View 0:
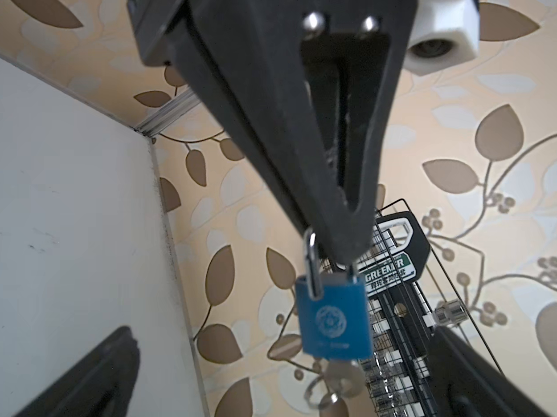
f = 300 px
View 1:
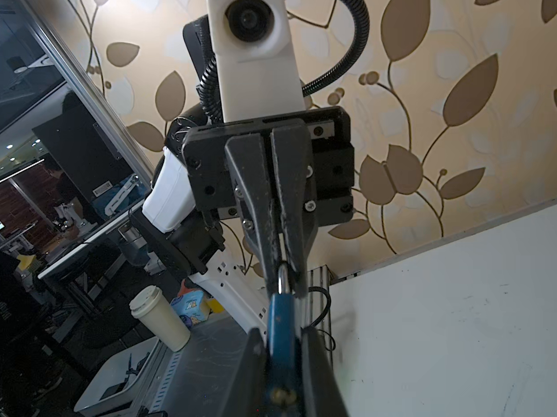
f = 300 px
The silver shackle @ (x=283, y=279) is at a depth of 11.3 cm.
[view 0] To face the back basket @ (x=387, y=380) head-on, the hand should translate 12.1 cm to the right and 26.9 cm down.
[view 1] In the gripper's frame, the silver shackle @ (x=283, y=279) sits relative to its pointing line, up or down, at 0.4 cm up.
